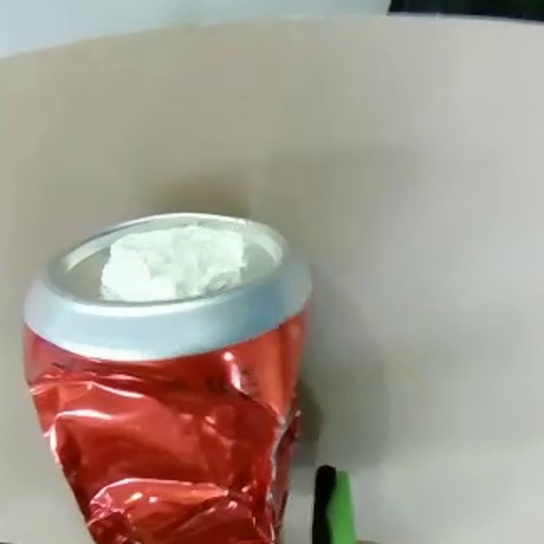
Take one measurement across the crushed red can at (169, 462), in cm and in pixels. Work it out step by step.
Actual size ≈ 4.6 cm
Endpoints: (54, 455), (287, 471)
Apparent size = sqrt((287 - 54)^2 + (471 - 455)^2) = 234 px
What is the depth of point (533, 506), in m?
0.18
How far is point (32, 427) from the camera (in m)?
0.16
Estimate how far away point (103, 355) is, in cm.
10.0
